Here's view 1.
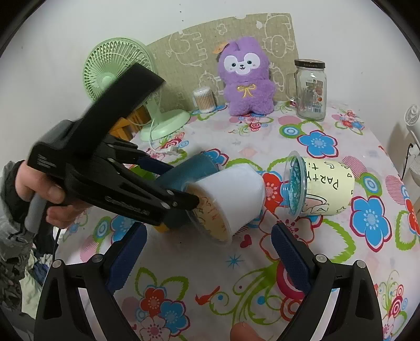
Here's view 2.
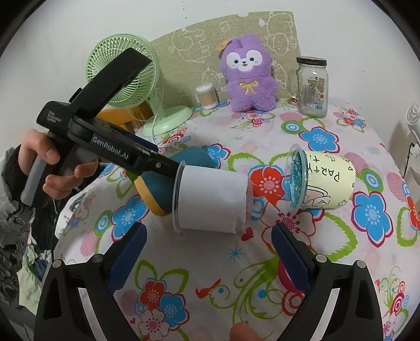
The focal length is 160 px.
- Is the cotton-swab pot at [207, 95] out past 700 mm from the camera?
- nope
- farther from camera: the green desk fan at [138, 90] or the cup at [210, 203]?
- the green desk fan
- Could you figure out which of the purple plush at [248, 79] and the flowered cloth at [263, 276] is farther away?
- the purple plush
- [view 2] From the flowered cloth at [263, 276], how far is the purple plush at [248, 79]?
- around 390 mm
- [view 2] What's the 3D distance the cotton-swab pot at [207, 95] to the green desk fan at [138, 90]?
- around 205 mm
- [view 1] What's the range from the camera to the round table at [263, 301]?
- around 119 mm
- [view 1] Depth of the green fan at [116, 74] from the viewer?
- around 266 mm
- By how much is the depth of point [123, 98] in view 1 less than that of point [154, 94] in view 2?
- 329 mm
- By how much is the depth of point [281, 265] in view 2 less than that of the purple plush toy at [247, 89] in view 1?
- 203 mm
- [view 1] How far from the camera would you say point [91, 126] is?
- around 83 mm
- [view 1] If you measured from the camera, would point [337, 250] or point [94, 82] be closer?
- point [337, 250]
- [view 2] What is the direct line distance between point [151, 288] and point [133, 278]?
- around 32 mm
